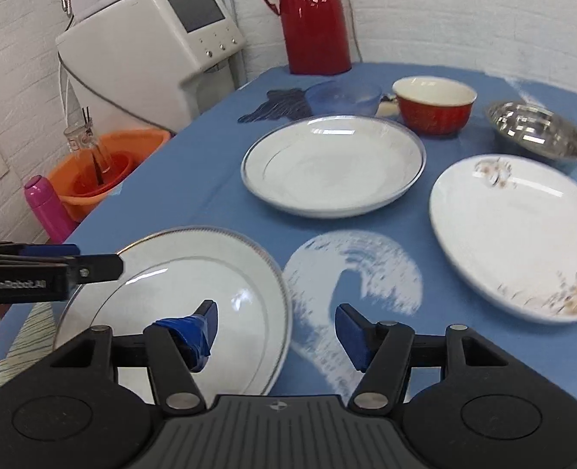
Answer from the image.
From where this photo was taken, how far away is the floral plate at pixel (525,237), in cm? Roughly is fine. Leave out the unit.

22

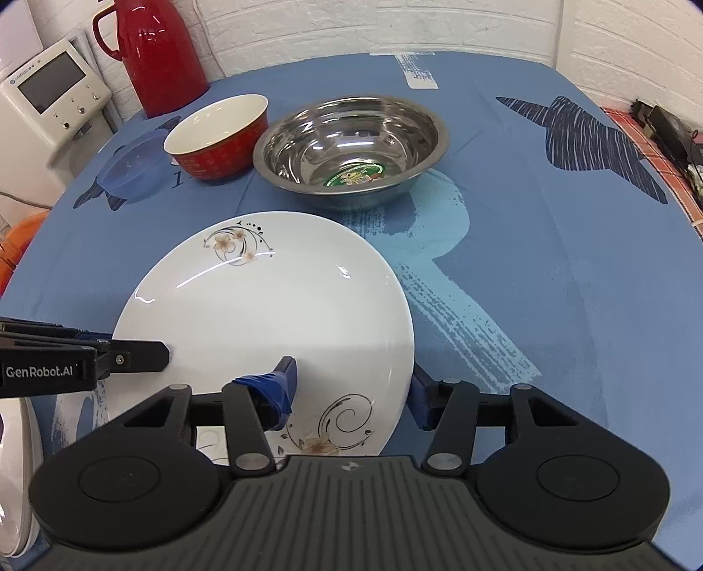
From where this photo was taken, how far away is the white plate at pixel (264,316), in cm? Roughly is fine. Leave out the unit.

17

